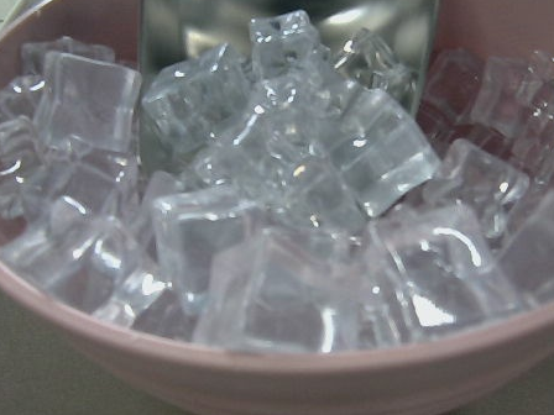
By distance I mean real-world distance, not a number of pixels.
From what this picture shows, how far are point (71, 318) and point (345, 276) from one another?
0.057 metres

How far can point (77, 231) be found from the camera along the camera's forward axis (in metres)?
0.144

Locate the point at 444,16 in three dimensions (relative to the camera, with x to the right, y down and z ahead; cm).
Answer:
(6.6, -7.5, 22.4)

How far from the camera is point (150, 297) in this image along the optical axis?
5.22 inches

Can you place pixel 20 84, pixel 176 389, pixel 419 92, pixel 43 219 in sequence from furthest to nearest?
1. pixel 419 92
2. pixel 20 84
3. pixel 43 219
4. pixel 176 389

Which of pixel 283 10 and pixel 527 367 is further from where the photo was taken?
pixel 283 10

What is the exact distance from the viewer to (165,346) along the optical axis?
105mm

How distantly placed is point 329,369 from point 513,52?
16.6 cm

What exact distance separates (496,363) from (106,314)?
0.084 meters

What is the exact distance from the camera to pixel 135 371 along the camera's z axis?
11.9 cm

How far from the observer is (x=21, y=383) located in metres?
0.209

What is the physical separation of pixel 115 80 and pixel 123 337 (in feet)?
0.320

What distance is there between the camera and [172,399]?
0.133m

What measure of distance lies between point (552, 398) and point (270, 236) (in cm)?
14.2

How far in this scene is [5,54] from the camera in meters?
0.168

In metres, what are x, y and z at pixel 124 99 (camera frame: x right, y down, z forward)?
(-0.046, -0.033, 0.177)

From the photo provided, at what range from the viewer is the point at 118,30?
0.202m

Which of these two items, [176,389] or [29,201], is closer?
[176,389]

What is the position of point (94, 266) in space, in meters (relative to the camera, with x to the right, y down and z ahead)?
(-0.043, 0.014, 0.138)

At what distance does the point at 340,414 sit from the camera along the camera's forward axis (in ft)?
0.401

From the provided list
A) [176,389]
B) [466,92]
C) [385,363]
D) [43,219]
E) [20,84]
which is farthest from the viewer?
[466,92]

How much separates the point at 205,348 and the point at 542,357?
0.249 feet

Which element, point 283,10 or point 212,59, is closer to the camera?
point 212,59
